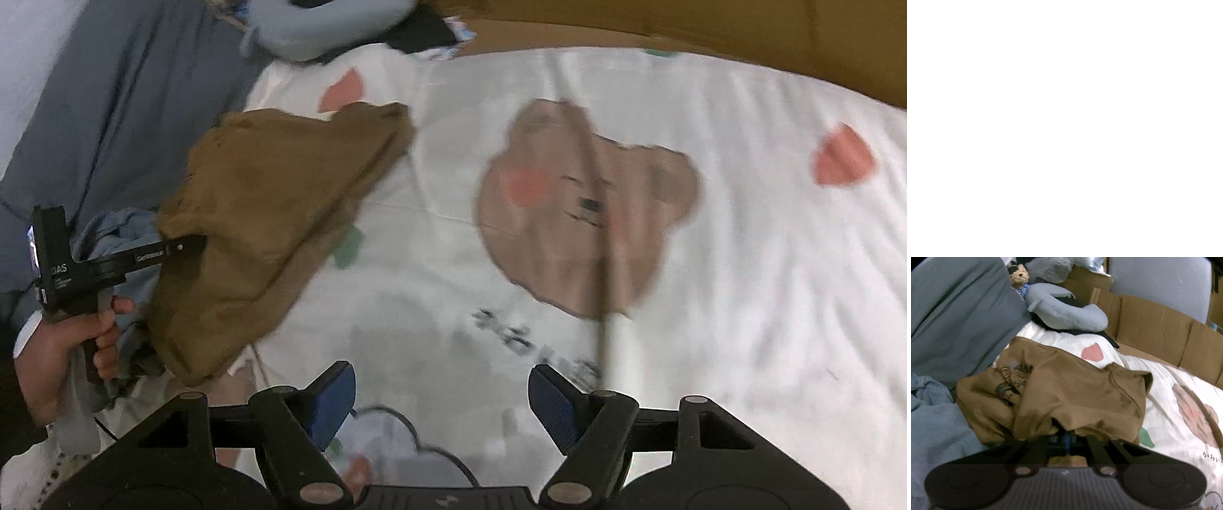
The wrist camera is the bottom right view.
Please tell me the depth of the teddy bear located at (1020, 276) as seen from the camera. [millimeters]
Looks like 354 millimeters.
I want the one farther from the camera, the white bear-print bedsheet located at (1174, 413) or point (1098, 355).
It would be point (1098, 355).
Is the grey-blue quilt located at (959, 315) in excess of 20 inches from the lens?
No.
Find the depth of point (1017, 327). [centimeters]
Depth: 36.2 centimeters.
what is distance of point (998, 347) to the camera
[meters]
Roughly 0.343 meters from the viewpoint.
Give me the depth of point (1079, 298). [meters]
Somewhere near 0.487 meters.
